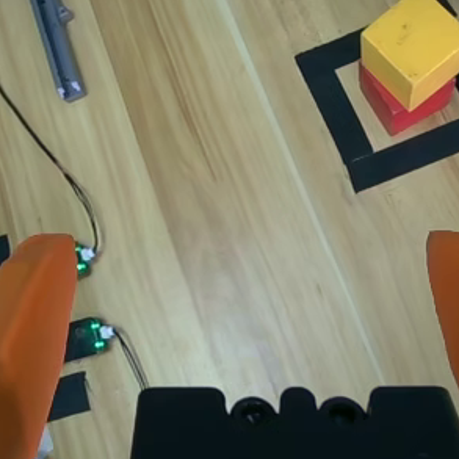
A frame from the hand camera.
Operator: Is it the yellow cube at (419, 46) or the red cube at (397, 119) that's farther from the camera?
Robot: the red cube
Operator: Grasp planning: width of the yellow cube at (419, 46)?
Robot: 4.9 cm
